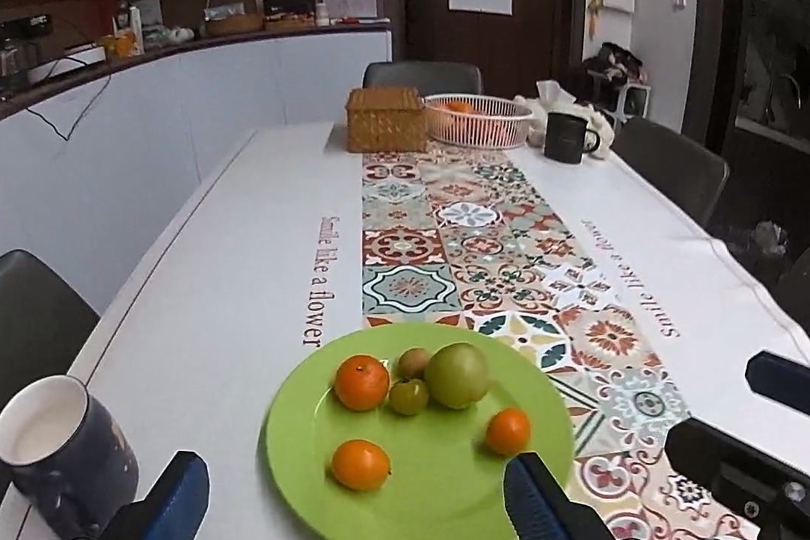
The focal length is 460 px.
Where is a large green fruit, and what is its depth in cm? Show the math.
Position in the image: (457, 375)
Edges: (428, 391), (486, 362)
Apparent span = √((486 - 428)² + (391 - 362)²) = 65 px
Actual span ≈ 4.7 cm
Depth = focal length · actual span / apparent span = 460 · 4.7 / 65 = 33.3 cm
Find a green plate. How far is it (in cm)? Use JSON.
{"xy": [459, 525], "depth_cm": 26.3}
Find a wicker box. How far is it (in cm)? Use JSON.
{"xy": [386, 119], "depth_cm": 82.5}
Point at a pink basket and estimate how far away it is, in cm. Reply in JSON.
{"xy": [478, 119], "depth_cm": 82.9}
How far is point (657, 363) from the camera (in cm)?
37.8
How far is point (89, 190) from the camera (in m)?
1.103
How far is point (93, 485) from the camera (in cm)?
24.9
